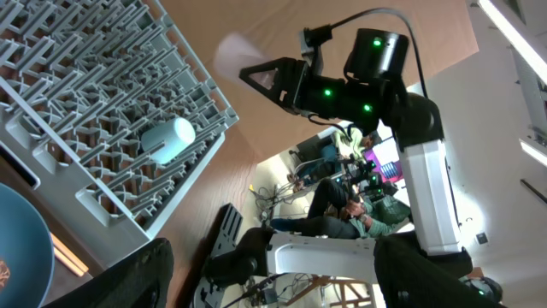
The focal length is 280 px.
To reach the blue plate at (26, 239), the hand has to go left.
The estimated depth of the blue plate from the camera is thirty-two centimetres.
